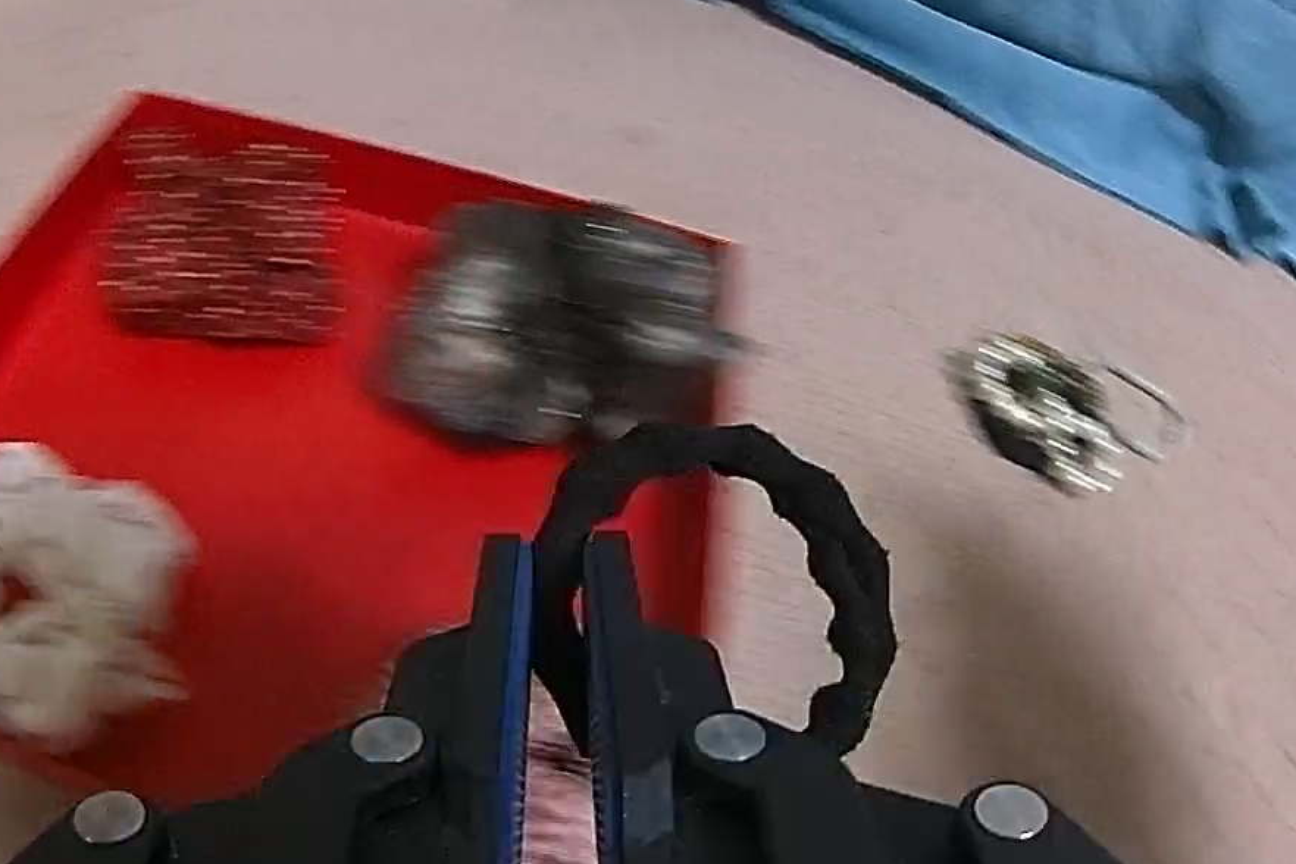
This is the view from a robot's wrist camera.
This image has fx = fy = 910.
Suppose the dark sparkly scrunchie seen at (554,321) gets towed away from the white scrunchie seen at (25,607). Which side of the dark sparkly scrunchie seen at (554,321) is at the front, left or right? Right.
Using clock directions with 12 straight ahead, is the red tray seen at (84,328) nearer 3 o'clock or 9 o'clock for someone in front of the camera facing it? 3 o'clock.
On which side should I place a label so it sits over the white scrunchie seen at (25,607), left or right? Left.
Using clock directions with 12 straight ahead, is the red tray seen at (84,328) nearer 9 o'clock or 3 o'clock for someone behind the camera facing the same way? 9 o'clock.
